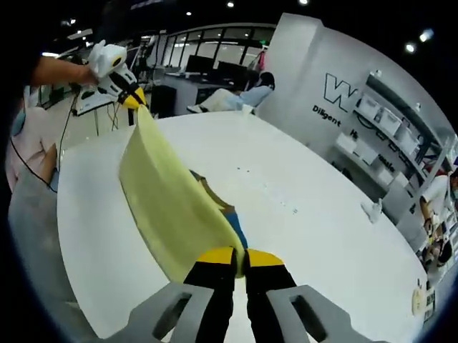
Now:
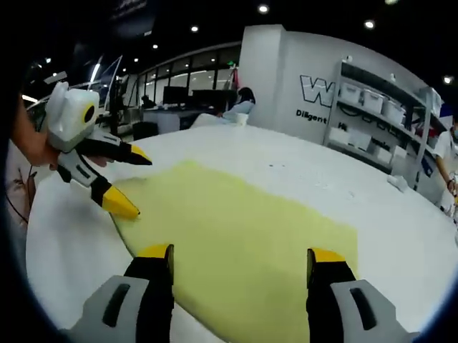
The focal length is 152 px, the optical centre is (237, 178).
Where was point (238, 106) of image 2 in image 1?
[256, 90]
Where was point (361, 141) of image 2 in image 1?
[367, 156]
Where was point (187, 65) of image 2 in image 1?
[219, 34]
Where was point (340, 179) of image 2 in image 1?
[297, 193]
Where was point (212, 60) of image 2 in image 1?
[246, 35]
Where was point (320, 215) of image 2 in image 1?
[246, 217]
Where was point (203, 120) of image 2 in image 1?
[220, 96]
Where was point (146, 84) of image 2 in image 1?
[174, 45]
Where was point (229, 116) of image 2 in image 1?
[245, 98]
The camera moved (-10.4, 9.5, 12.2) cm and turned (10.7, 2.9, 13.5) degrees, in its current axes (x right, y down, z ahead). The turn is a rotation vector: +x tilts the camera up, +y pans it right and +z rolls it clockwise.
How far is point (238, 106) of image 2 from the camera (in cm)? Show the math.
Match in image 1: (256, 90)
Lens distortion: too large to triangulate
Depth by eye ≈ 184.4 cm
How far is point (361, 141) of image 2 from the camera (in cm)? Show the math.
Match in image 1: (367, 156)
Lens distortion: too large to triangulate
Depth by eye ≈ 153.5 cm
